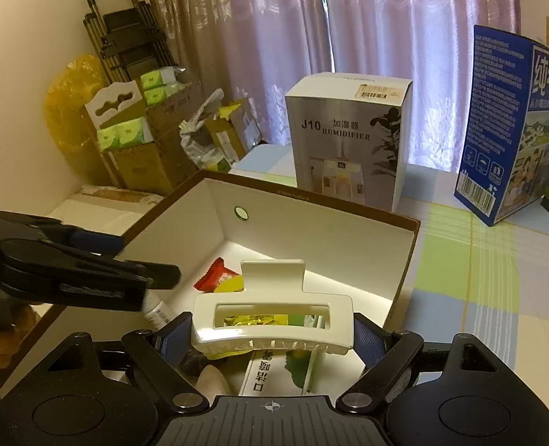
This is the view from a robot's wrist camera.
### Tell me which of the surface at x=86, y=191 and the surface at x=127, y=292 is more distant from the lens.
The surface at x=86, y=191, it's more distant.

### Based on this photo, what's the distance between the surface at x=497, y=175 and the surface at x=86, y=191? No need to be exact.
I'd say 62 inches.

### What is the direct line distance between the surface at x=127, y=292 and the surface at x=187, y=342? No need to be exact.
Roughly 2 inches in a straight line.

